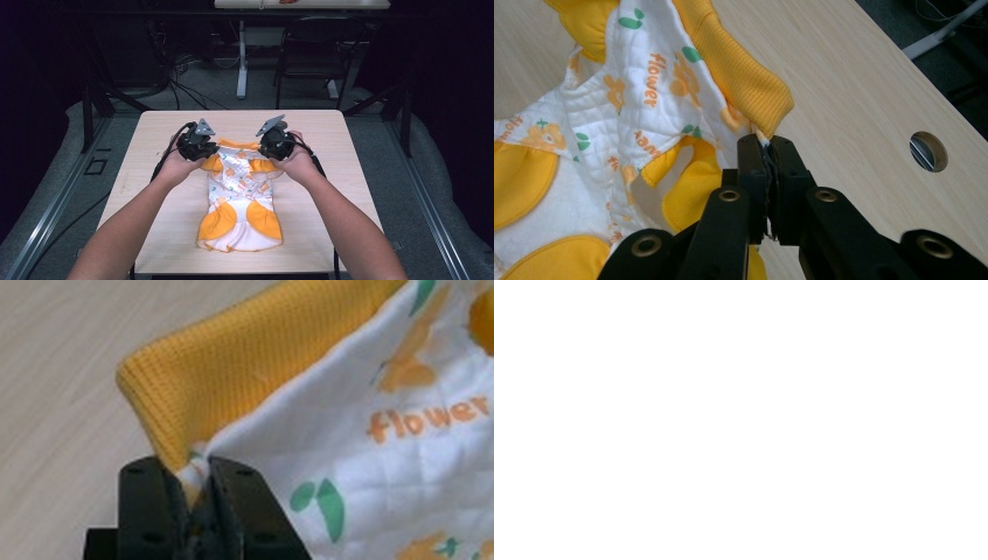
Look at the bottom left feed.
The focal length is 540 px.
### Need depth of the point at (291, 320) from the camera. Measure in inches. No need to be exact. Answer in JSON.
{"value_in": 4}

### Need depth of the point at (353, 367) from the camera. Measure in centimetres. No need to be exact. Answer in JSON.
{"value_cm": 11}

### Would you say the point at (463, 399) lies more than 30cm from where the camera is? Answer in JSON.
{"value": false}

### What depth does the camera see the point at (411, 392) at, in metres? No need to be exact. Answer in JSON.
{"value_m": 0.13}

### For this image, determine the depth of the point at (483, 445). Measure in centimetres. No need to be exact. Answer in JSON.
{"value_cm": 13}

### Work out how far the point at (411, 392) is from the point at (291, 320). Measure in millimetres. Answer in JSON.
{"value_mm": 39}

